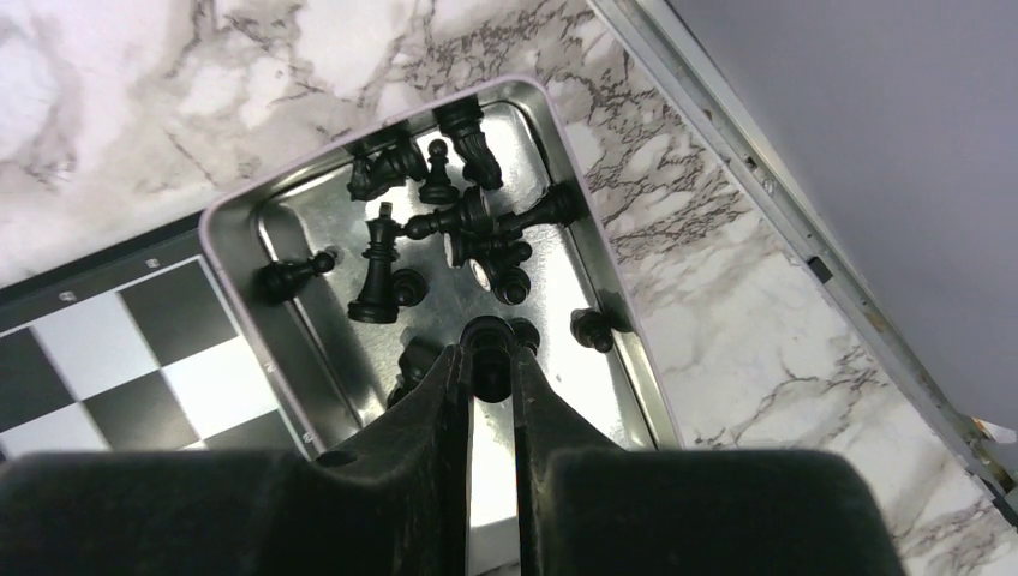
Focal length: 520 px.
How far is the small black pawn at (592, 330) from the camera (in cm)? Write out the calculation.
Real span ≈ 1.7 cm
Opposite edges: (570, 330), (611, 330)
Span in the image = 611 − 570 = 41 px
Distance from the camera = focal length × real span ÷ span in the image = 520 × 1.7 ÷ 41 = 21.6 cm
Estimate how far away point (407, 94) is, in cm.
20.1
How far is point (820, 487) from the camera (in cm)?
3.2
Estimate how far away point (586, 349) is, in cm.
22.8
